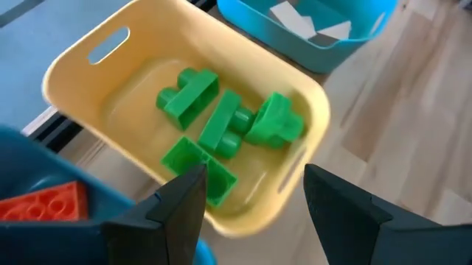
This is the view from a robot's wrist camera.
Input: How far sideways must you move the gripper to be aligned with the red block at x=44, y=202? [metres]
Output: 0.17m left
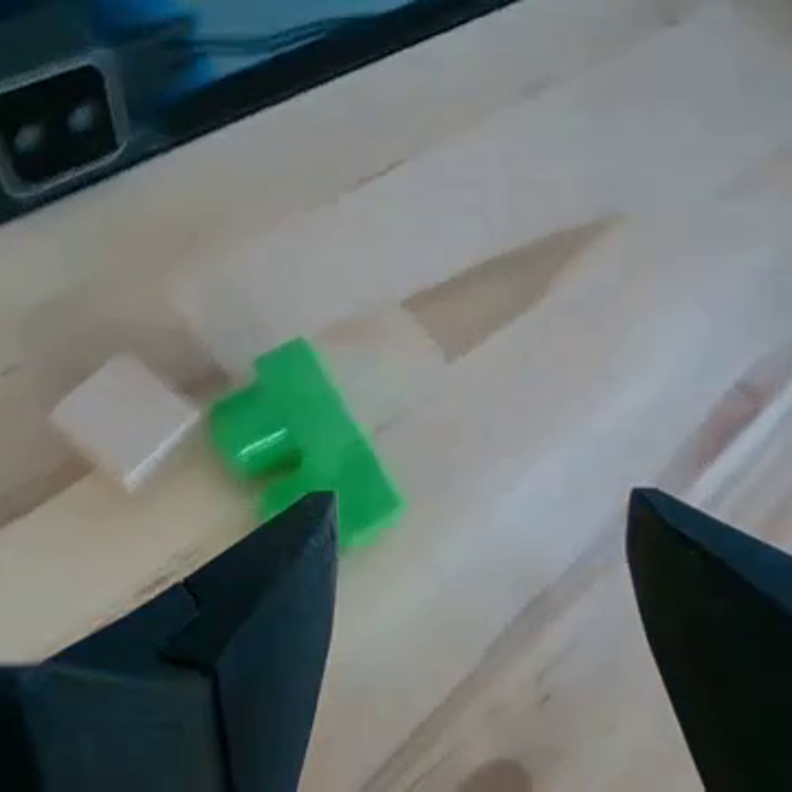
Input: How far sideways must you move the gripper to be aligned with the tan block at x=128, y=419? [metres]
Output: 0.10m left
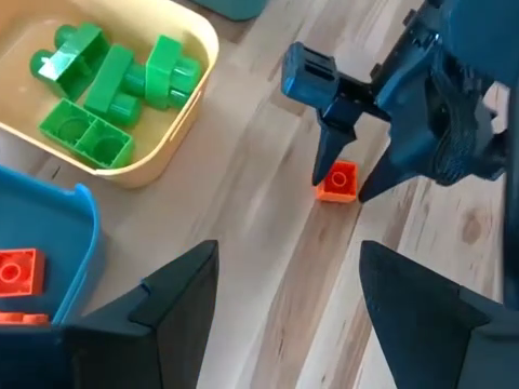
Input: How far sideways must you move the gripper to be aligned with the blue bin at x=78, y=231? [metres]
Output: 0.16m left
